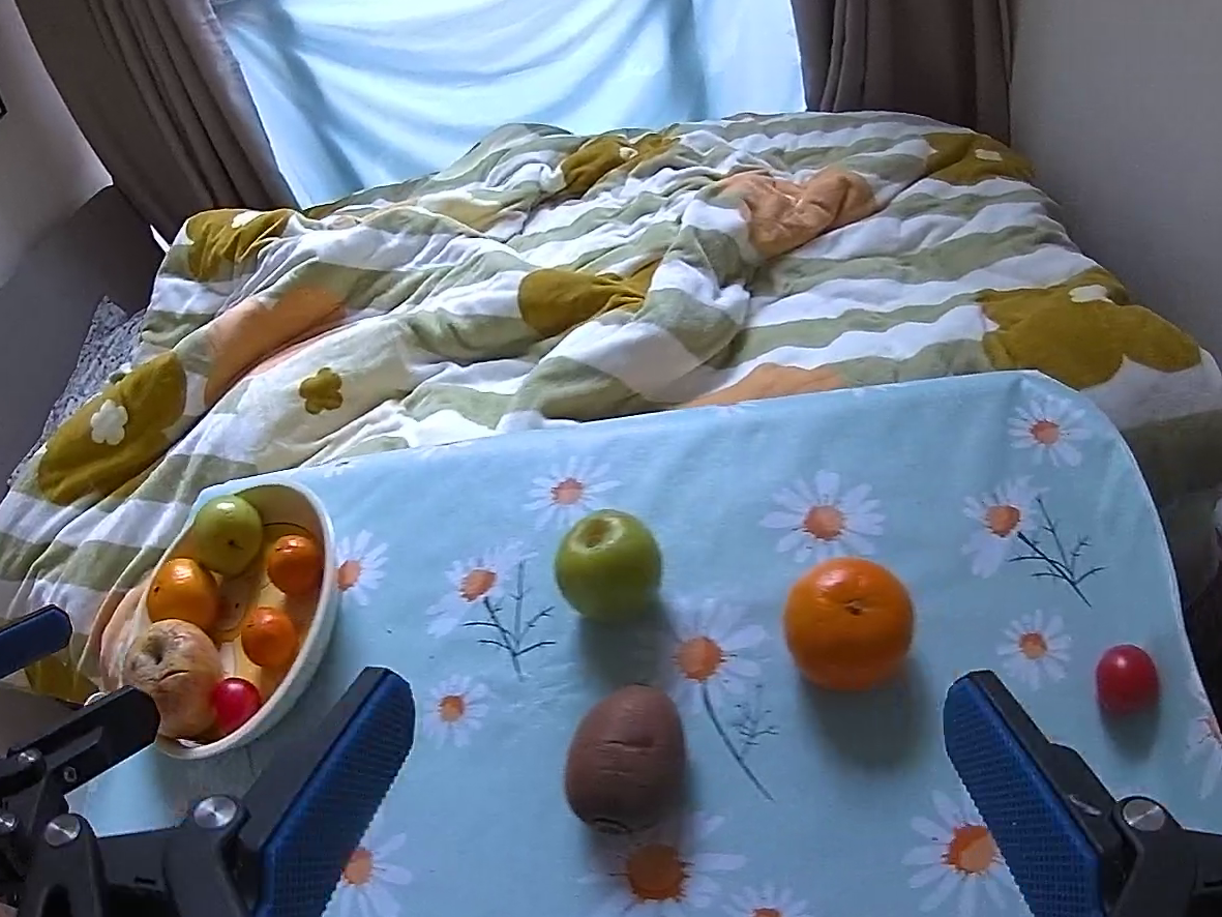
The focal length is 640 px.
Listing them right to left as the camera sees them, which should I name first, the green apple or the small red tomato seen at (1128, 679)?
The small red tomato
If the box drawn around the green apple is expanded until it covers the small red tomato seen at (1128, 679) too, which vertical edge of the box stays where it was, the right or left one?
Left
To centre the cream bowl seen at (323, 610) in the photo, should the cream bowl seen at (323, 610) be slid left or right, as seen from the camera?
Right
